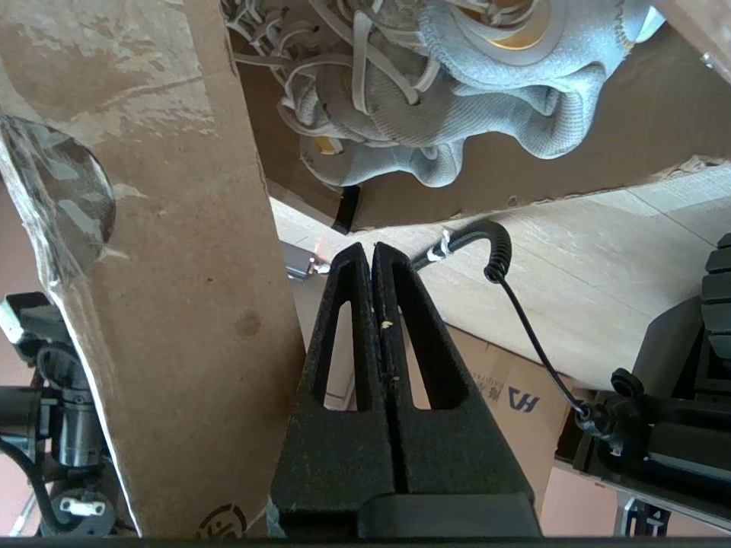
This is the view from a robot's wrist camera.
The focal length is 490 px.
**Question:** distance from camera to the spot at <35, 321>? [cm]
**Answer:** ~41.5 centimeters.

**Question:** How far from the camera would you say the spot at <33, 405> is? [cm]
**Answer:** ~39.5 centimeters.

**Question:** Tell me how far into the scene the spot at <51, 438> sits, measured from the camera. [cm]
**Answer:** ~40.6 centimeters.

**Question:** depth of the spot at <27, 313>
[cm]
**Answer:** ~42.6 centimeters.

**Question:** Compute the depth of the spot at <60, 376> in camera coordinates. [cm]
**Answer:** ~39.5 centimeters.

